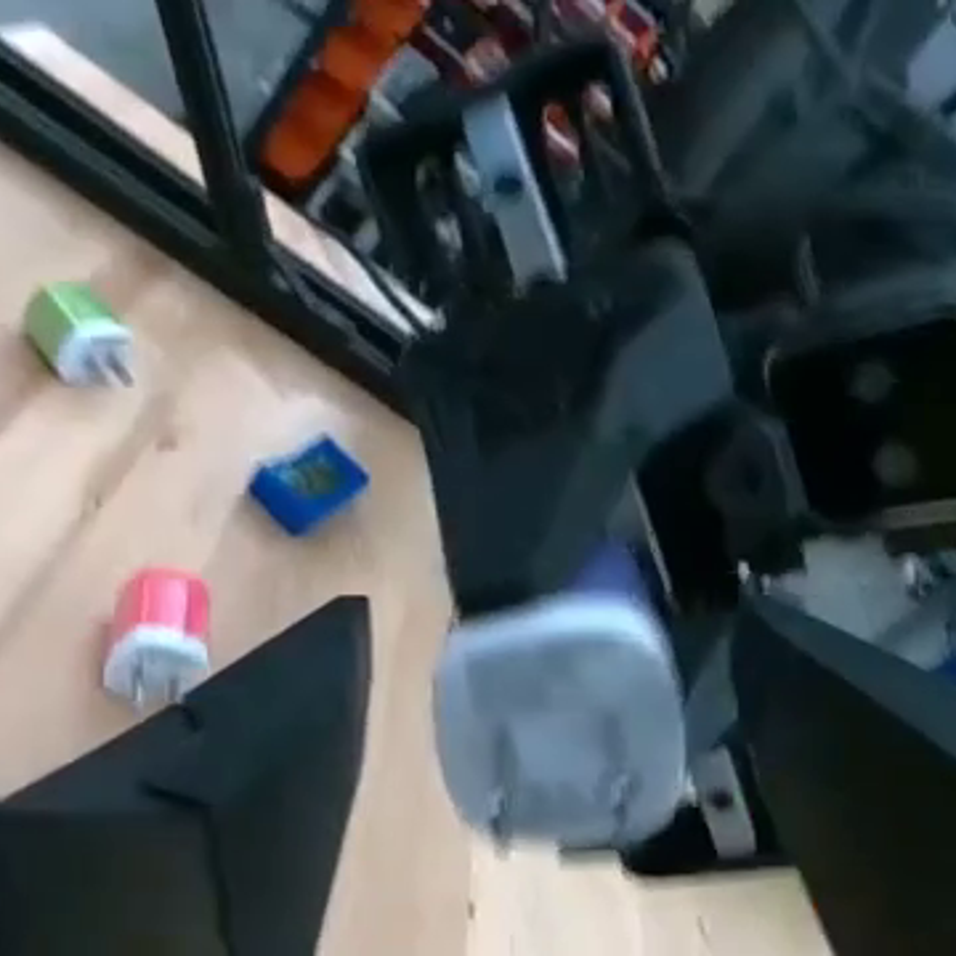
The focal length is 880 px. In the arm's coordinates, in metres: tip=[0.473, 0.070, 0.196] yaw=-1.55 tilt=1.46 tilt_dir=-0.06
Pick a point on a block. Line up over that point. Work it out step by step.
Block: pixel (548, 715)
Spot straight below the gripper: (561, 636)
Error right in the picture ~ 0.002 m
Error up in the picture ~ -0.008 m
Picture right, in the arm's axes = (cos(yaw), sin(yaw)) = (cos(-1.55), sin(-1.55)) = (0.021, -1.000)
Picture up, in the arm's axes = (-sin(yaw), cos(yaw)) = (1.000, 0.021)
Move = error right * picture right + error up * picture up = 0.002 * (0.021, -1.000) + (-0.008) * (1.000, 0.021) = (-0.008, -0.002) m
Goal = tip + move = (0.473, 0.070) + (-0.008, -0.002) = (0.465, 0.068) m
Length of the move = sqrt((-0.008)**2 + (-0.002)**2) = 0.008 m
Lined up before the move (within 0.02 m)? 0.008 < 0.02, so yes
